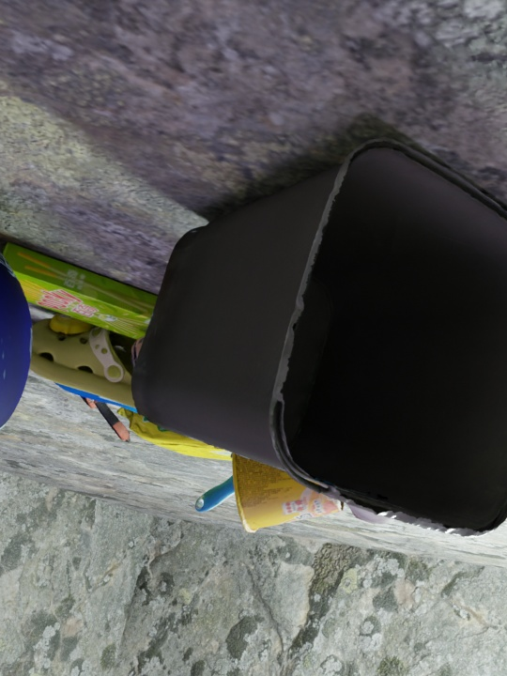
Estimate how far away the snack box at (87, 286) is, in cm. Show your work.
Edge pixels: (4, 259), (152, 312)
Real size ≈ 14.8 cm
Apparent size = √((152 − 4)² + (312 − 259)²) = 157 px
Focal length ≈ 860 px
Distance from the camera = focal length × real size ÷ apparent size = 860 × 14.8 ÷ 157 = 81.1 cm
